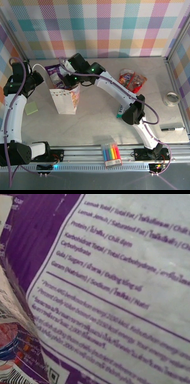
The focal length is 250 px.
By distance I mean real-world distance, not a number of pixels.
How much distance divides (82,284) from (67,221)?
0.050 ft

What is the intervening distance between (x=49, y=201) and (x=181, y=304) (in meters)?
0.039

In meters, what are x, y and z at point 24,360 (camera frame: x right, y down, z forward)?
(-0.031, 0.032, 0.109)

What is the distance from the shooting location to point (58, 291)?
0.056 metres

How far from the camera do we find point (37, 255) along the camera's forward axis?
6.0cm

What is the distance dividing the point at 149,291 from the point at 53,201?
0.032m

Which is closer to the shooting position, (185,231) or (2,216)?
(185,231)

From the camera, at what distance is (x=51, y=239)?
0.059 m

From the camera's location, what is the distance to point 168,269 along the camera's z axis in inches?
1.88

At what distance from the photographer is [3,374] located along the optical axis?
11.2 centimetres

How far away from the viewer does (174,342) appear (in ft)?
0.154

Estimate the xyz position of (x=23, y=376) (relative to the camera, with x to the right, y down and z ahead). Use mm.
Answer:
(-32, 40, 109)

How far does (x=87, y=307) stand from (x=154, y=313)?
14 mm

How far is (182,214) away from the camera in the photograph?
48 mm

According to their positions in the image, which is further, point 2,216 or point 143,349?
point 2,216

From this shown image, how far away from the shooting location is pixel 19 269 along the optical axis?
0.062 metres

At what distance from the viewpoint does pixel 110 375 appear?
0.167ft

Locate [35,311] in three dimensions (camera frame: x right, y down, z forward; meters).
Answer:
(-0.014, 0.005, 0.059)
